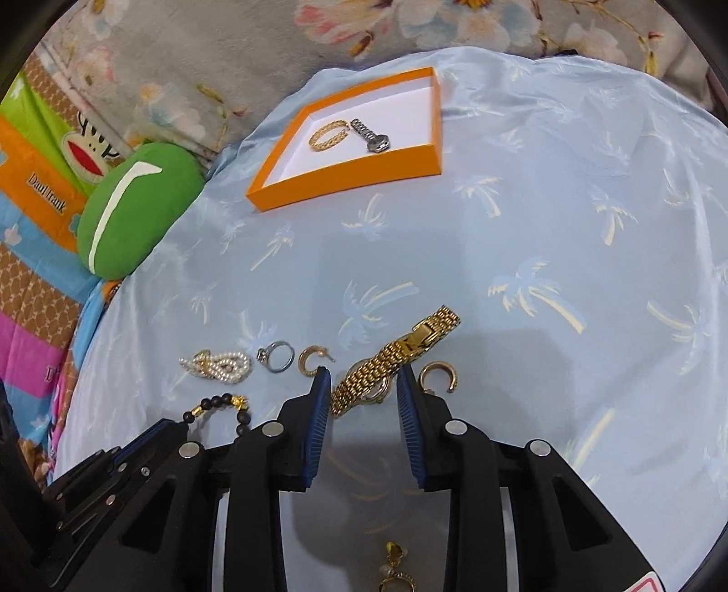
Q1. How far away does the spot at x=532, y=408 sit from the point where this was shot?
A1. 10 centimetres

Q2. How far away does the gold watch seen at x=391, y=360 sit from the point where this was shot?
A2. 13 centimetres

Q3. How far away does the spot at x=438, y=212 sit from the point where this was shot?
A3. 18 centimetres

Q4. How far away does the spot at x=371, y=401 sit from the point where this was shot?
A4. 13 centimetres

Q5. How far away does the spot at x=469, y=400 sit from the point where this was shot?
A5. 11 centimetres

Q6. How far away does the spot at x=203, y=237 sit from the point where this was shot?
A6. 33 centimetres

